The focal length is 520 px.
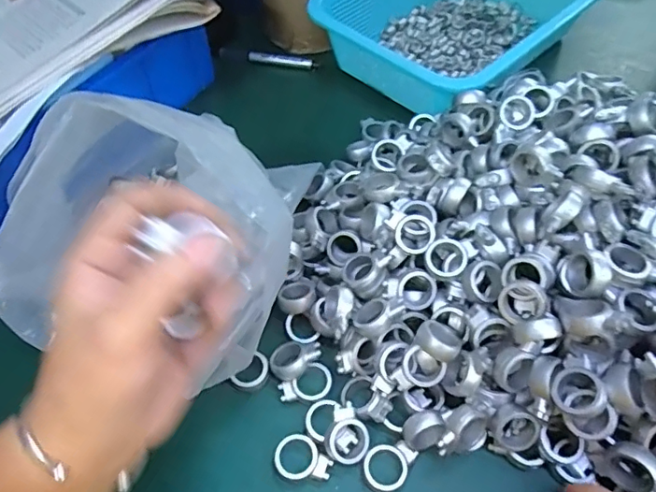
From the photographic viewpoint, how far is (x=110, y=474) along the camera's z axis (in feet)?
0.751

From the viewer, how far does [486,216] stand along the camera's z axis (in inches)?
13.19

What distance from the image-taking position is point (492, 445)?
31.2 cm

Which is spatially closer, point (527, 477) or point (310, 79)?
point (527, 477)

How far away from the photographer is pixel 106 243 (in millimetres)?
219

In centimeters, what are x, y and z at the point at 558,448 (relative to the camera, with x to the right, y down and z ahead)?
(13.5, 11.8, 30.5)

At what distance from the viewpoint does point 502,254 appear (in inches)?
12.55

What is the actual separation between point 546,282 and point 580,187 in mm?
69

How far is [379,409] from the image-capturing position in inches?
12.29

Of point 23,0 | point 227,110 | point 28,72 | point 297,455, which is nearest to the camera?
point 297,455

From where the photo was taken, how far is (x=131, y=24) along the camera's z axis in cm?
38.8

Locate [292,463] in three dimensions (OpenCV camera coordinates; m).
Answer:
(-0.021, 0.128, 0.306)

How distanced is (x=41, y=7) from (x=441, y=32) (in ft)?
1.206

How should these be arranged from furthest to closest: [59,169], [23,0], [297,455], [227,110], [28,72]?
1. [227,110]
2. [23,0]
3. [28,72]
4. [297,455]
5. [59,169]

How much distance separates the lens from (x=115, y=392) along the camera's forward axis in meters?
0.199

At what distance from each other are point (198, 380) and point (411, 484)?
0.138 metres

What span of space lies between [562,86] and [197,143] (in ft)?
0.932

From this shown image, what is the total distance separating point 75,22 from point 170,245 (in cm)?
27.0

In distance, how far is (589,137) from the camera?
34.1cm

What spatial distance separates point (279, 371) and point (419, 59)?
0.344m

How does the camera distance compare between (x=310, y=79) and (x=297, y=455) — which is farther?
(x=310, y=79)

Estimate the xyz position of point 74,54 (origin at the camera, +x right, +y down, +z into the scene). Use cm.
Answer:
(-18.2, -13.7, 37.4)

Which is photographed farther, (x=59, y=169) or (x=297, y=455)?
(x=297, y=455)
